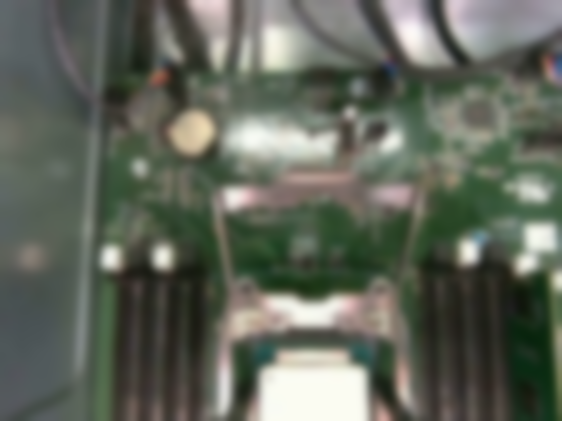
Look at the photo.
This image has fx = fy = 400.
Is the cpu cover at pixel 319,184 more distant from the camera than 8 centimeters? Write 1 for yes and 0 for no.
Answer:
1
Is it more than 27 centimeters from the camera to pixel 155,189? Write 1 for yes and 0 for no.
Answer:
0
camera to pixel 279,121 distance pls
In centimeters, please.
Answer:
17.5
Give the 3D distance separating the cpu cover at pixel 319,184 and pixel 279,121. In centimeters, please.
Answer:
7.1
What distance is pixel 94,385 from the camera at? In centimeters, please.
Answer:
15.9
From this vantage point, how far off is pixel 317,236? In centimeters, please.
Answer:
16.6
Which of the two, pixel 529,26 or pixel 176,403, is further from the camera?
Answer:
pixel 529,26
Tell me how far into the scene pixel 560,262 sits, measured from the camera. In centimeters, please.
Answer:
16.0
